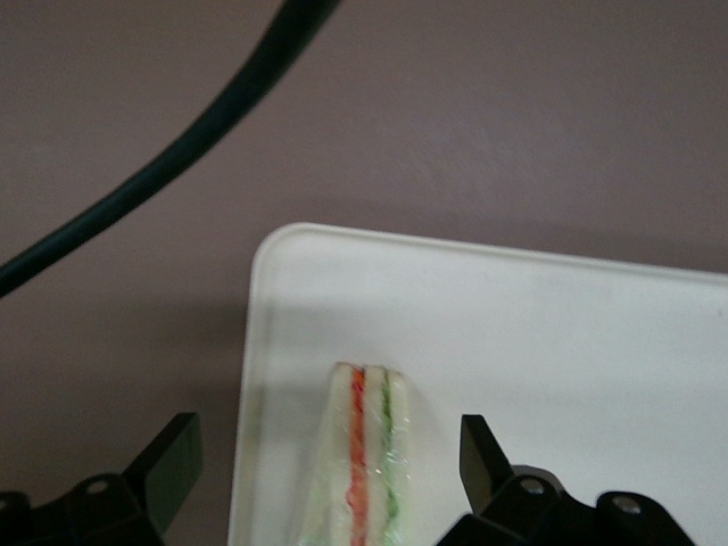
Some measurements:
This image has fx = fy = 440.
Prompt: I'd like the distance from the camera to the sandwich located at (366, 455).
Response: 24.6 cm

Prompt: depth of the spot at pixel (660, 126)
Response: 27.5 cm

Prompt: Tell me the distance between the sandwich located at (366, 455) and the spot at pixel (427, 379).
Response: 7.2 cm

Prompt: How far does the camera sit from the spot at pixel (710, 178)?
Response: 27.6 cm

